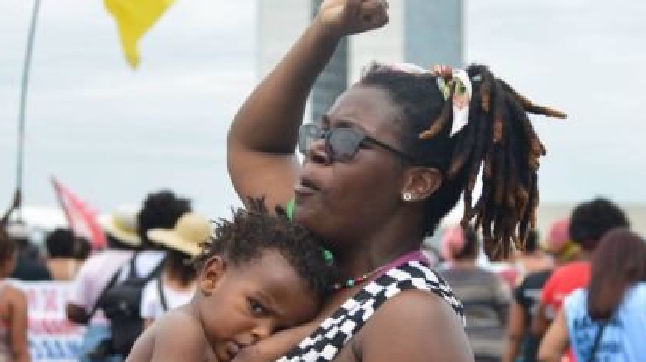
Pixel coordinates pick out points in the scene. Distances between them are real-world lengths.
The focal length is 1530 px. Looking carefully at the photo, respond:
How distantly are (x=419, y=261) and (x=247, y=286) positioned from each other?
310 millimetres

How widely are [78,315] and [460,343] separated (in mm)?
7032

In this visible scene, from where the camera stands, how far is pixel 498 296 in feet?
33.9

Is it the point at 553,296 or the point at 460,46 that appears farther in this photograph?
the point at 460,46

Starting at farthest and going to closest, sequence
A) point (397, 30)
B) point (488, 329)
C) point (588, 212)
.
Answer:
point (397, 30) → point (488, 329) → point (588, 212)

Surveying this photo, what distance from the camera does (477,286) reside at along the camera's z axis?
10.3 metres

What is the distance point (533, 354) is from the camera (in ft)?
33.5

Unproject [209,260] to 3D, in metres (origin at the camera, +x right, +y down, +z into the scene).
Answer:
(-0.20, 0.14, 2.70)

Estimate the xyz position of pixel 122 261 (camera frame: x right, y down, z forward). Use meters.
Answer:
(-1.24, 0.50, 9.40)

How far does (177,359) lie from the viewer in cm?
254

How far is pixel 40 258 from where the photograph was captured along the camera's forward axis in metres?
13.8

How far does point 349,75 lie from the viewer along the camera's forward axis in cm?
6498

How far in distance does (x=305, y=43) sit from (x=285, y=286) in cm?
51

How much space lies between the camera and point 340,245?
8.79 feet

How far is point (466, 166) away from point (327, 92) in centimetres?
6029

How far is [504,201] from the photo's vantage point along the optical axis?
2.79m

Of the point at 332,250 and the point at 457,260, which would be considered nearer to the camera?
the point at 332,250

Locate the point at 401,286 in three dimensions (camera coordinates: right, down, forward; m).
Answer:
(0.13, 0.17, 2.53)

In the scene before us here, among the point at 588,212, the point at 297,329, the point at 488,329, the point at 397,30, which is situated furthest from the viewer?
the point at 397,30

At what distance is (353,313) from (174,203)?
649 centimetres

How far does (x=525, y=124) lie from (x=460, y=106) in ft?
0.49

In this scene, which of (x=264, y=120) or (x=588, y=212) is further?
(x=588, y=212)

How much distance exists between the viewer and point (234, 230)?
2.69 metres
